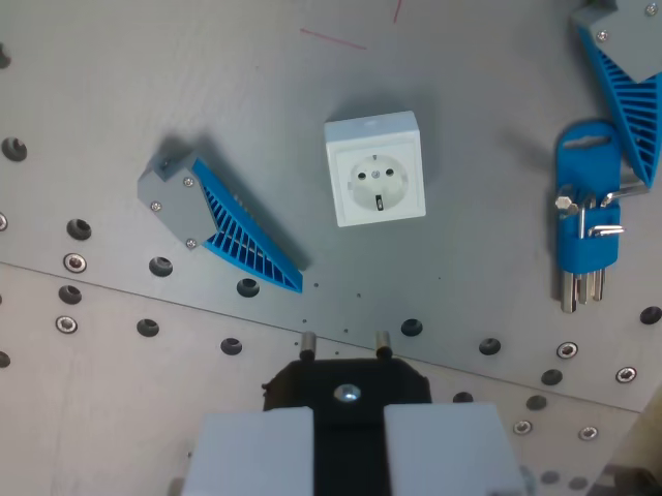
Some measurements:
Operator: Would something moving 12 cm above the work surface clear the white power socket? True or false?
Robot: true
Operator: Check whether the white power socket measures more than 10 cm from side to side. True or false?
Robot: false
